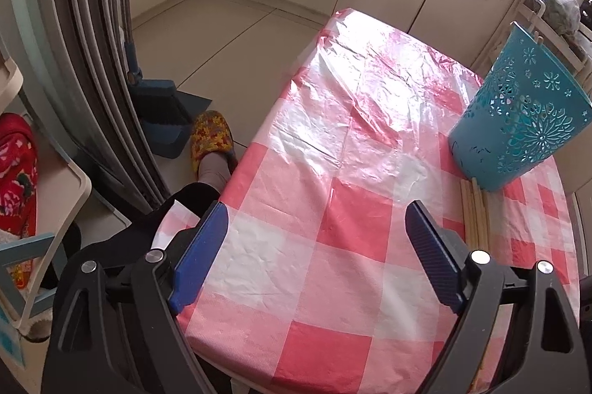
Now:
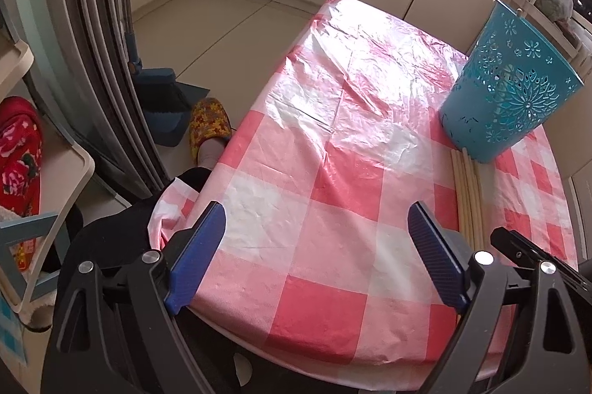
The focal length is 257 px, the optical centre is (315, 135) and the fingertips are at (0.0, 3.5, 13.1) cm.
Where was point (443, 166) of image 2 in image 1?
[452, 198]
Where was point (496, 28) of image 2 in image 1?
[514, 55]
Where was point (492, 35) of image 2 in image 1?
[510, 63]
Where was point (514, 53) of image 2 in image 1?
[532, 84]
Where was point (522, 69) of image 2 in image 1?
[540, 101]
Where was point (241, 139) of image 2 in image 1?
[243, 176]
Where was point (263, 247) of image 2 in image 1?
[267, 294]
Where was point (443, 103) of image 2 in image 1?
[453, 128]
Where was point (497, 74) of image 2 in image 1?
[513, 105]
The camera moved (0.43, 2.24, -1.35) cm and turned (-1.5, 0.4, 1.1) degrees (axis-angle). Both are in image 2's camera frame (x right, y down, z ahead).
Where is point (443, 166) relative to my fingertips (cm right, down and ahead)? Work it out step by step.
Match in image 1: (452, 198)
Lens distortion: too large to triangulate
Depth ≈ 23.8 cm
Right of the camera ≈ 13.1 cm
Down from the camera ≈ 3.2 cm
From the fingertips = (right, down, depth) − fingertips = (13.1, 3.2, 23.8) − (0.0, 3.5, 13.1) = (13.1, -0.3, 10.7) cm
Between the fingers? no
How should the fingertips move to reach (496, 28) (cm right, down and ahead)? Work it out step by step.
Match in image 1: (514, 55)
Lens distortion: too large to triangulate
Depth ≈ 18.6 cm
Right of the camera ≈ 17.5 cm
Down from the camera ≈ -10.3 cm
From the fingertips = (right, down, depth) − fingertips = (17.5, -10.3, 18.6) − (0.0, 3.5, 13.1) = (17.5, -13.8, 5.5) cm
Between the fingers? no
